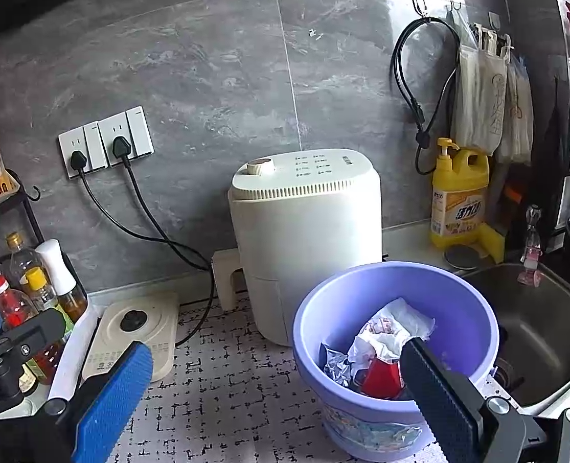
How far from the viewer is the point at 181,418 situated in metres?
0.361

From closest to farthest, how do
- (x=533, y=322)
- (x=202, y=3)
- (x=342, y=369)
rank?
(x=342, y=369) < (x=202, y=3) < (x=533, y=322)

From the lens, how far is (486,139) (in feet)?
1.740

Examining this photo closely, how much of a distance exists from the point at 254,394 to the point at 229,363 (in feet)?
0.249

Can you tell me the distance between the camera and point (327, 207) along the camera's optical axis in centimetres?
35.4

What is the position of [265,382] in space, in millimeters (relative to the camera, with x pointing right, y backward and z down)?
(-27, -410, 213)

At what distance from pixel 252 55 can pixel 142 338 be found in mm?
521

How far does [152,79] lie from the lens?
45.7 cm

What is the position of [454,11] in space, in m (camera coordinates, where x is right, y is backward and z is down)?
(0.366, -0.479, -0.481)

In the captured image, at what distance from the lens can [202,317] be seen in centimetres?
56.1

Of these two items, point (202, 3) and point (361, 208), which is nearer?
point (361, 208)

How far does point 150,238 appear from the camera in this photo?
0.542 meters

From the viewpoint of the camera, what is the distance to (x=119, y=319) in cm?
53.4

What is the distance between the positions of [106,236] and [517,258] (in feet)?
2.859

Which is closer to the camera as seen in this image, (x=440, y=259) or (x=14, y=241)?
(x=14, y=241)

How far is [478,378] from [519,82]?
64.8cm

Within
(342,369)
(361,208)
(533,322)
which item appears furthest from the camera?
(533,322)

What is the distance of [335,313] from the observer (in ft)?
1.127

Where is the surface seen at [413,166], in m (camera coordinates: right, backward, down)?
(0.271, -0.618, -0.139)

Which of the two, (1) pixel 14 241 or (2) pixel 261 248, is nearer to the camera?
(2) pixel 261 248

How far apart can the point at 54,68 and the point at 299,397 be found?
26.80 inches

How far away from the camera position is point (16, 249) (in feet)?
1.433

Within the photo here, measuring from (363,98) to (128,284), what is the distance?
1.969 feet
